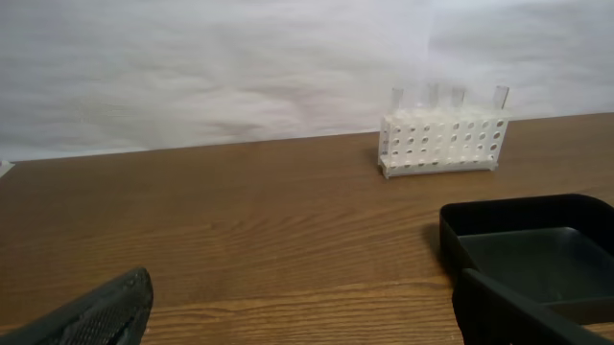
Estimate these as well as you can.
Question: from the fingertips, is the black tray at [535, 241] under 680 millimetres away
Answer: yes

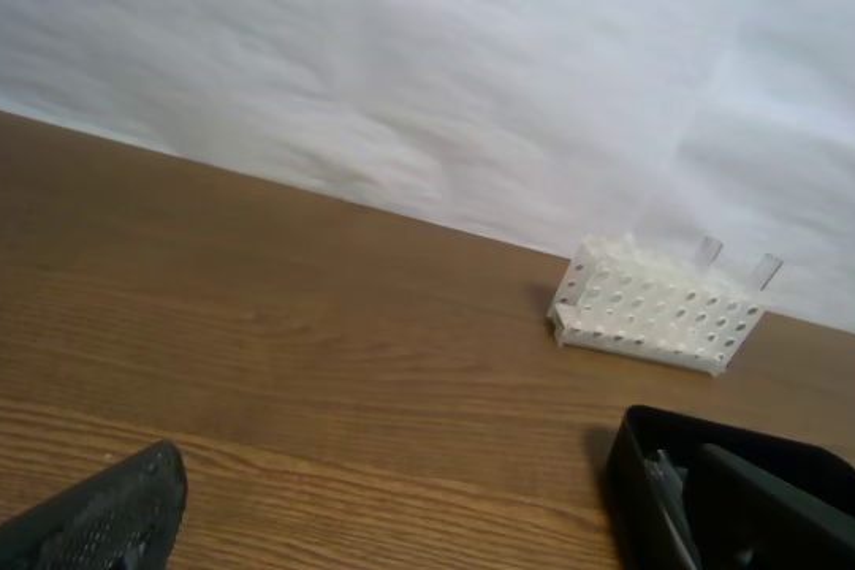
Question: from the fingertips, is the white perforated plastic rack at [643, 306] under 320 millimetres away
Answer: no

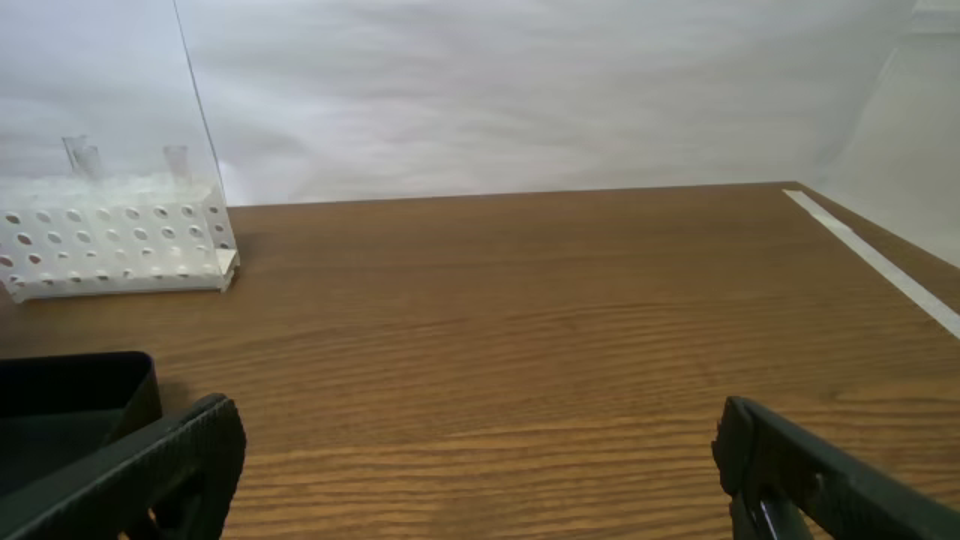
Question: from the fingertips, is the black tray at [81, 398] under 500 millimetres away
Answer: yes

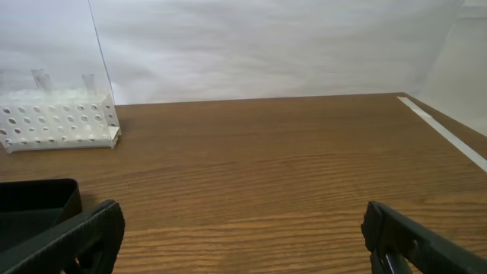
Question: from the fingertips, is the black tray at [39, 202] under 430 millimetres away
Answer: yes

